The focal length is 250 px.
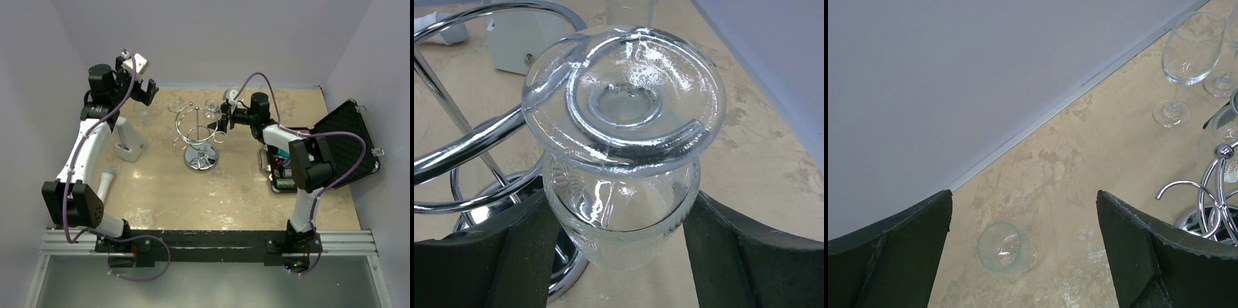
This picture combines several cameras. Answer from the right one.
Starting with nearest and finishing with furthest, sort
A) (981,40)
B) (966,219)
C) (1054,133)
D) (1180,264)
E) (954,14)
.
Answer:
1. (1180,264)
2. (954,14)
3. (981,40)
4. (966,219)
5. (1054,133)

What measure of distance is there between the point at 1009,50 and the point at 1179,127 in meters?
0.358

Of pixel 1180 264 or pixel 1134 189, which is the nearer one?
pixel 1180 264

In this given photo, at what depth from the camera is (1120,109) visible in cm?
53.9

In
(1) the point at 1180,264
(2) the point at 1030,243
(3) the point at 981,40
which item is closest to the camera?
(1) the point at 1180,264

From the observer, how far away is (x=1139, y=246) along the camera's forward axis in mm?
89

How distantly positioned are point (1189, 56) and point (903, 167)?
0.520 meters

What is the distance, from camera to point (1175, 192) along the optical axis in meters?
0.431

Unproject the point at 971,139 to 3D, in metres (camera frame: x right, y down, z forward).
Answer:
(-0.139, -0.036, 0.533)

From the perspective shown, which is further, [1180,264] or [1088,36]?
[1088,36]

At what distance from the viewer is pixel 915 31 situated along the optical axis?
0.346 metres

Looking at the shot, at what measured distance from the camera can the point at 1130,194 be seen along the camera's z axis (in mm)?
449

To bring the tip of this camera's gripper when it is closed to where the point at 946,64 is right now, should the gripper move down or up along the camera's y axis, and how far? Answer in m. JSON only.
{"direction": "up", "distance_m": 0.173}

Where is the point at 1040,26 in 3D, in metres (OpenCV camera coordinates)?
(0.007, -0.235, 0.452)

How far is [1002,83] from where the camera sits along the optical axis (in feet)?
1.598

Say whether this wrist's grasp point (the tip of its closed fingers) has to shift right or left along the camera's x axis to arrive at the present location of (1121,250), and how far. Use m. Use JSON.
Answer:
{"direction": "right", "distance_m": 0.045}

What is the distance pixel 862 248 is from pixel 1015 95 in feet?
1.564

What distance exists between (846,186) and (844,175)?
29mm

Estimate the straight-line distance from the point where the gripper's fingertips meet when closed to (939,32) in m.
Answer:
0.327

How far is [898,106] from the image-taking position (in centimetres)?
40.1

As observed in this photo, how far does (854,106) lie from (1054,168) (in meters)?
0.354

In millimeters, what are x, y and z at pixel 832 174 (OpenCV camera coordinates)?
(-341, 30, 412)

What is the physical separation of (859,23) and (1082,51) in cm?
40.7

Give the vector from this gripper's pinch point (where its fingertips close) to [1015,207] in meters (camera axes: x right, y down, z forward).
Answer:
(-0.035, 0.077, 0.346)

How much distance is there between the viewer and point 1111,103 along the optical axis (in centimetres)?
55.4

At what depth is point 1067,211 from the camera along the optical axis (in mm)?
464

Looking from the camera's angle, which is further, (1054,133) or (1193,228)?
(1054,133)
